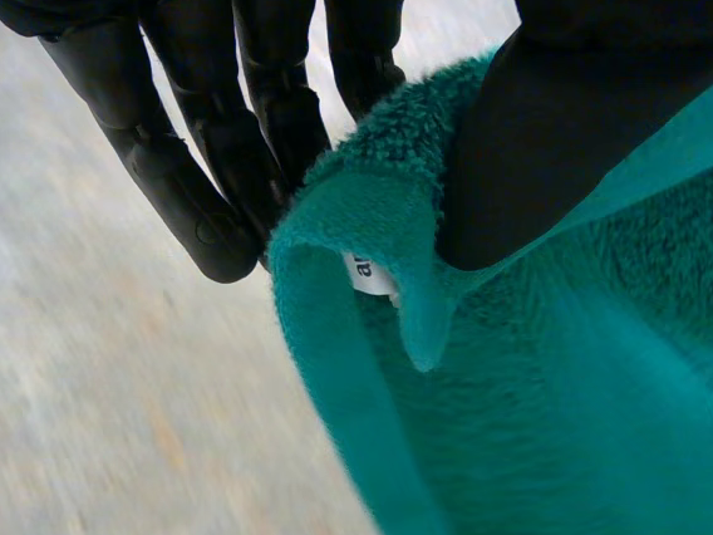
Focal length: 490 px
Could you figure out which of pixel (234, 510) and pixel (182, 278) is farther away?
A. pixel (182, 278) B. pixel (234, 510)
A. pixel (182, 278)
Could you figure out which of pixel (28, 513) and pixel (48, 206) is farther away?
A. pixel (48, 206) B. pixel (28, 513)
A. pixel (48, 206)
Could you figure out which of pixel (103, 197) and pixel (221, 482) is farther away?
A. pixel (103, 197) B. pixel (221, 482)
A. pixel (103, 197)
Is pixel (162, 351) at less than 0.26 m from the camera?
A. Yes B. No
B. No
